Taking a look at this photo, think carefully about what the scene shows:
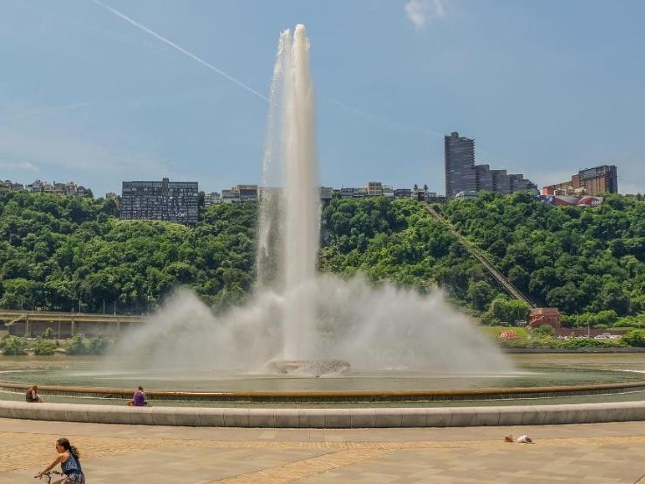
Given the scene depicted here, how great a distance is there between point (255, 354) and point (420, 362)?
9.89m

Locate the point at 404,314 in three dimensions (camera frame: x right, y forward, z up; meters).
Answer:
(4.98, 44.24, -4.52)

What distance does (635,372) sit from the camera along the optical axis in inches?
1549

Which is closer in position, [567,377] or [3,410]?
[3,410]

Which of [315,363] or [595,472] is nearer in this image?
[595,472]

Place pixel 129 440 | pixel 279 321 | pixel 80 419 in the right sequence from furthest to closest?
pixel 279 321 → pixel 80 419 → pixel 129 440

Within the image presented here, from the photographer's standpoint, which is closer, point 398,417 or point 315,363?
point 398,417

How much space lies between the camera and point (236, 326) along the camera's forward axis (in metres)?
44.4

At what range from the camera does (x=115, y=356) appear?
190 ft

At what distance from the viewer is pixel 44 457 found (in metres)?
15.1

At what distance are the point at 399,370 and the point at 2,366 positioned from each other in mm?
45412

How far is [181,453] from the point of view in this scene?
15.8 metres

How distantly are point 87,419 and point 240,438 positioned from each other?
18.0ft

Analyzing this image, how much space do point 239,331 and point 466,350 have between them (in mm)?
14216

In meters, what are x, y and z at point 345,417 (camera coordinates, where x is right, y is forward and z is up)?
(0.59, 19.22, -4.77)

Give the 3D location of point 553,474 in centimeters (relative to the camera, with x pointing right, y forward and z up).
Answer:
(432, 1377, -441)

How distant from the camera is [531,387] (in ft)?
84.0

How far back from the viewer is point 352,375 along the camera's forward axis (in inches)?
1393

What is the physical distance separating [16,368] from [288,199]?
32816 mm

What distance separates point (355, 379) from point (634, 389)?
37.1 feet

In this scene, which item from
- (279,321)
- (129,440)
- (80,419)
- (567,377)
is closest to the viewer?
(129,440)

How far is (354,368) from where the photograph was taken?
39782mm

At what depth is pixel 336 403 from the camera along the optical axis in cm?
2334
